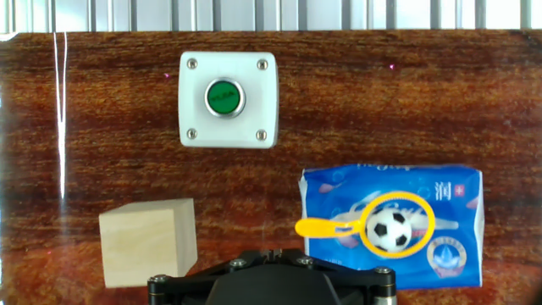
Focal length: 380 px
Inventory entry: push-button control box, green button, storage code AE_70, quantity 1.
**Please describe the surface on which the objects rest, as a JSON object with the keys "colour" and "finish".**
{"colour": "reddish brown", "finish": "glossy"}

**Which one's further back, the ball at (389, 229) or the spot at (476, 77)?**
the spot at (476, 77)

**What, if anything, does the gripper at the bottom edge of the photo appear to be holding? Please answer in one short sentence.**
The gripper does not appear to be holding anything.

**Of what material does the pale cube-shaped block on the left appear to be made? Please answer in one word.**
Wood

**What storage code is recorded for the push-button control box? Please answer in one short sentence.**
The recorded storage code is AE_70.

**What's the camera depth reading for the spot at (404, 178)?**
310 mm

